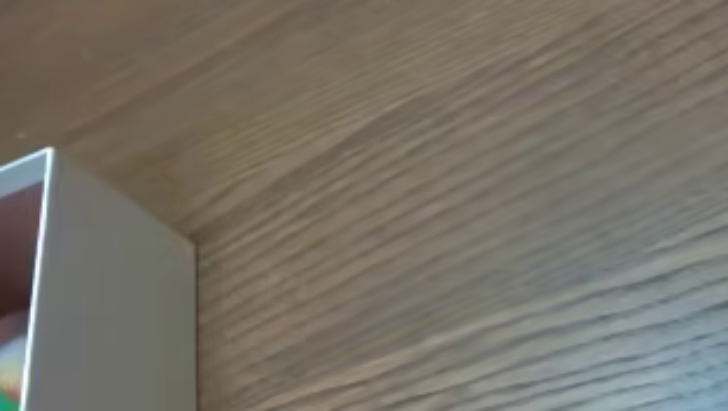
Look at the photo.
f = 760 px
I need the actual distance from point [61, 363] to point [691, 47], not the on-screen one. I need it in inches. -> 10.9 in
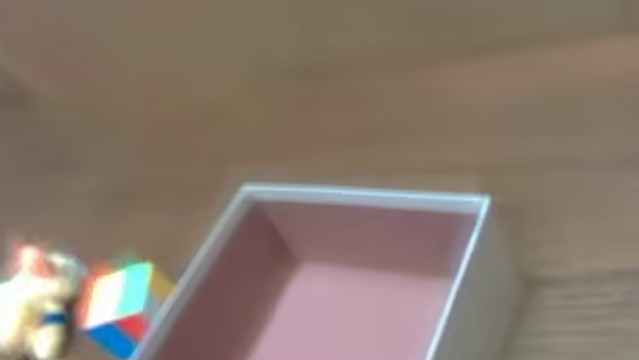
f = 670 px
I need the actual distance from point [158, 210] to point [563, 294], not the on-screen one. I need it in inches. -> 16.3 in
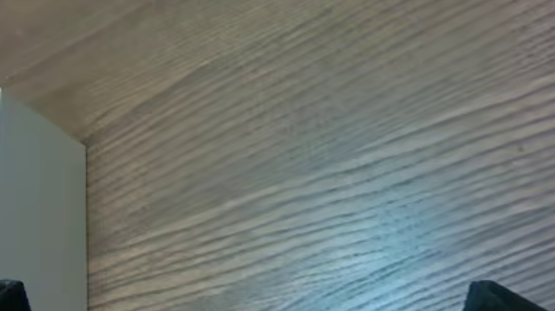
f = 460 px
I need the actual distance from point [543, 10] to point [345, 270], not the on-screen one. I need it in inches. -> 8.2 in
